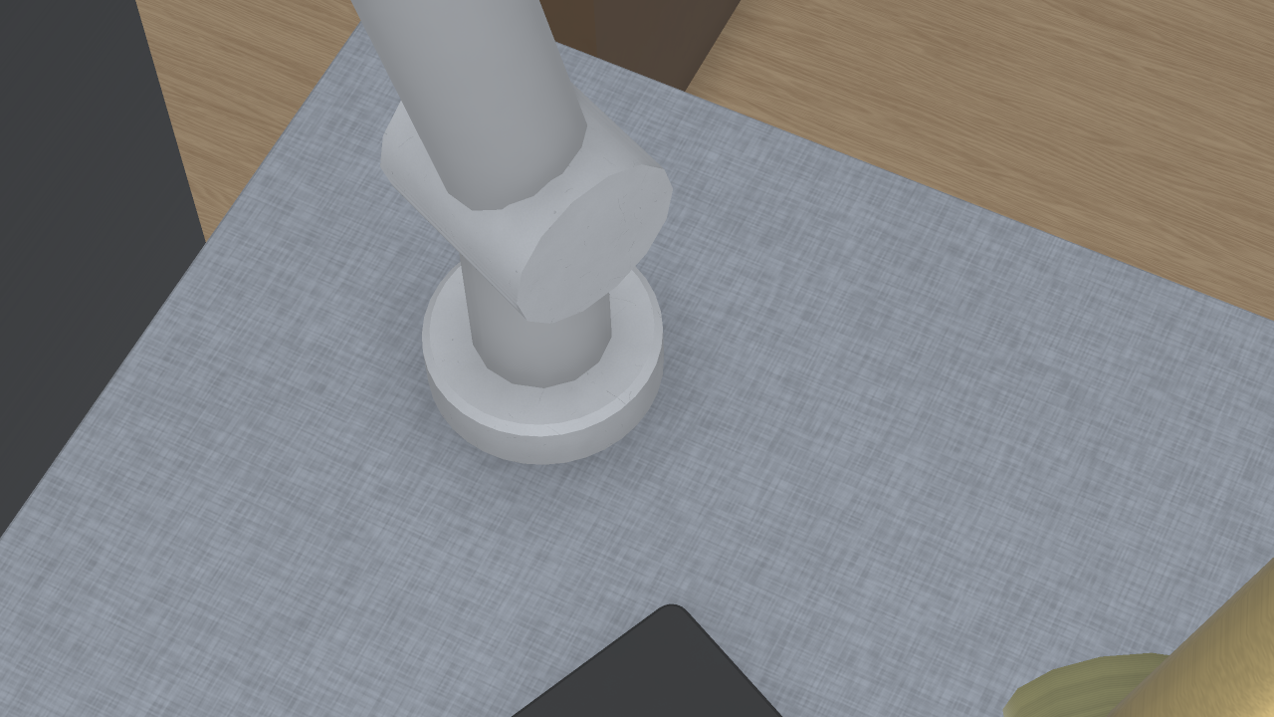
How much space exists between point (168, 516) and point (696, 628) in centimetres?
25.8

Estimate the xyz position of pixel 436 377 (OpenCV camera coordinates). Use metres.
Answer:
(-0.094, 0.009, 1.288)

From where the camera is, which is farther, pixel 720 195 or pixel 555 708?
pixel 720 195

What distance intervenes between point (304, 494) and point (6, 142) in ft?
1.241

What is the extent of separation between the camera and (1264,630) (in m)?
0.604

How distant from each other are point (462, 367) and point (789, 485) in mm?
164

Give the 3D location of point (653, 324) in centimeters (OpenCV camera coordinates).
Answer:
(0.8, -1.6, 129.7)

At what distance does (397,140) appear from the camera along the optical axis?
46.39 inches

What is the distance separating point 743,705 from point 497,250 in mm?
237

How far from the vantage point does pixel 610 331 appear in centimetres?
128.8

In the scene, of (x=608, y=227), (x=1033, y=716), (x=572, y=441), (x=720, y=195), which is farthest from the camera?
(x=720, y=195)

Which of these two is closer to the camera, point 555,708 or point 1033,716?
point 1033,716

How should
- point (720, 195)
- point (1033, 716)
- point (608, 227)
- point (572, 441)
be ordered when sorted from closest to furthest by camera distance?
point (1033, 716), point (608, 227), point (572, 441), point (720, 195)

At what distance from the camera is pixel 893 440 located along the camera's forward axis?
1301 mm

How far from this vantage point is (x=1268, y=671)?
1.985 ft

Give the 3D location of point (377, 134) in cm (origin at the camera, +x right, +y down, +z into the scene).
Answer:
(-13.3, -11.5, 140.2)

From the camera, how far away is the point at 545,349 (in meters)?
1.252

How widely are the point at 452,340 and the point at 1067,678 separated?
62.7 cm

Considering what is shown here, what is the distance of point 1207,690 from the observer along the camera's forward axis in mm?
630

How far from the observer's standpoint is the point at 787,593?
126.1cm

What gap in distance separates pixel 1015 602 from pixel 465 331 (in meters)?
0.288

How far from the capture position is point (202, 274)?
53.57 inches

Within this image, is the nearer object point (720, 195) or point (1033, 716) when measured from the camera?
point (1033, 716)
